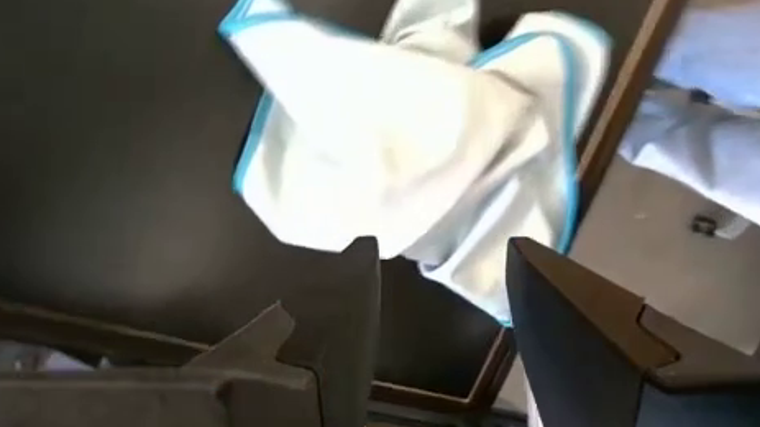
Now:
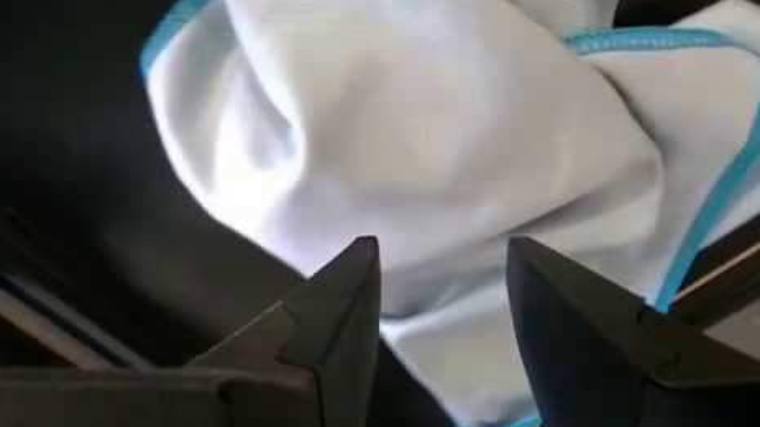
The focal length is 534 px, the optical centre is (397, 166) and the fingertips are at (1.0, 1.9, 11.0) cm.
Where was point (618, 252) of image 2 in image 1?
[537, 159]
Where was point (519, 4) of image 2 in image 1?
[440, 57]
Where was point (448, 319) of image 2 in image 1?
[469, 249]
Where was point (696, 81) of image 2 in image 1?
[530, 57]
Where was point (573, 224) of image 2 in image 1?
[510, 154]
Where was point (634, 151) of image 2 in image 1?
[521, 104]
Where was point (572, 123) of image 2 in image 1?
[491, 104]
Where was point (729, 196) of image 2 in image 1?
[572, 108]
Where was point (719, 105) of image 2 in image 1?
[547, 65]
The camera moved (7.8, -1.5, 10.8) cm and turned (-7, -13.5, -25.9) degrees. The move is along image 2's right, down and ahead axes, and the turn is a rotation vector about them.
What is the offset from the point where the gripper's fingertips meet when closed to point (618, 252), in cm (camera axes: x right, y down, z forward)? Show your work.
Same point in image 1: (537, 159)
Lens distortion: small
Corrected for the turn = (537, 159) rotated by (7, 13.5, 25.9) degrees = (682, 190)
Disparity in x = 682 - 618 = 64 px
Pixels from centre = 682 - 397 = 285 px
Depth = (focal length × move right - pixels from centre × move ahead) / disparity = (534 × 7.8 - 285 × 10.8) / 64 = (4165.2 - 3078) / 64 = 1087.2 / 64 = 17.0 cm
Right of the camera = (x - centre x) × depth / focal length = (618 - 397) × 17.0 / 534 = 7.0 cm
Down from the camera = (y - centre y) × depth / focal length = (252 - 166) × 17.0 / 534 = 2.7 cm
Offset = (right, down, depth) - fingertips = (7.0, 2.7, 17.0) - (1.0, 1.9, 11.0) = (6.0, 0.8, 6.0) cm
Between the fingers? no
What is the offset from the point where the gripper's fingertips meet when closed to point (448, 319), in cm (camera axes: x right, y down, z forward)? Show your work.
Same point in image 1: (469, 249)
Lens distortion: small
Corrected for the turn = (469, 249) rotated by (7, 13.5, 25.9) degrees = (566, 240)
Disparity in x = 566 - 448 = 118 px
Pixels from centre = 566 - 397 = 169 px
Depth = (focal length × move right - pixels from centre × move ahead) / disparity = (534 × 7.8 - 169 × 10.8) / 118 = (4165.2 - 1825.2) / 118 = 2340 / 118 = 19.8 cm
Right of the camera = (x - centre x) × depth / focal length = (448 - 397) × 19.8 / 534 = 1.9 cm
Down from the camera = (y - centre y) × depth / focal length = (319 - 166) × 19.8 / 534 = 5.7 cm
Offset = (right, down, depth) - fingertips = (1.9, 5.7, 19.8) - (1.0, 1.9, 11.0) = (0.9, 3.8, 8.8) cm
Between the fingers? no
